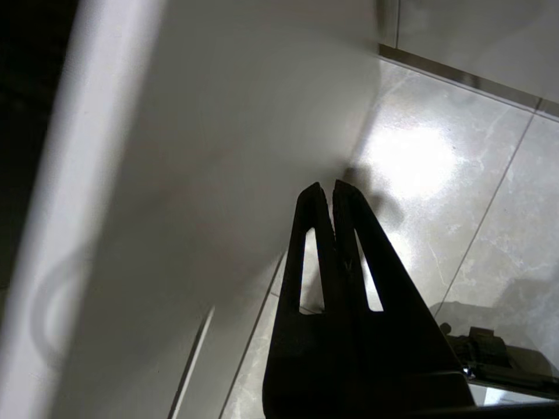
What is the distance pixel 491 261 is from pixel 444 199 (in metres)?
0.17

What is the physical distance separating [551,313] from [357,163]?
54.2 centimetres

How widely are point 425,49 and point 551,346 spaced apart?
0.70 m

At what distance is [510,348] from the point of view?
810 millimetres

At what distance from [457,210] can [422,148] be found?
0.522ft

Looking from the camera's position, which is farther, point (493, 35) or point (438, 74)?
point (438, 74)

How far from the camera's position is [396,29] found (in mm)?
632

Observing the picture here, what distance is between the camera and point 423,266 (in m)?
0.86

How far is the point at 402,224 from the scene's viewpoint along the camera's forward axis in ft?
2.81

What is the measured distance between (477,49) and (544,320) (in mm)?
610

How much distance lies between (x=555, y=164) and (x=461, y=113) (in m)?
0.22

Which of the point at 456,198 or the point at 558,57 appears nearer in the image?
the point at 558,57

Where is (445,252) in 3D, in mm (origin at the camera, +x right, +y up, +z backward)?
(380, -99, -834)

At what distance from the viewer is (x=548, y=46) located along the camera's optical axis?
1.512 feet

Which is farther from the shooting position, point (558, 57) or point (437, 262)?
point (437, 262)

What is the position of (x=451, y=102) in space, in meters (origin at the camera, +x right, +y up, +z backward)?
(0.371, 0.232, -0.788)

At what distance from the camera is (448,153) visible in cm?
80.4

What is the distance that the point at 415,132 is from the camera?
0.82m

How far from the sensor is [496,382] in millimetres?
594

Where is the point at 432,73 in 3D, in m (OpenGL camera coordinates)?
(0.333, 0.297, -0.796)

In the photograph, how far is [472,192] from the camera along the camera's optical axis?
31.36 inches
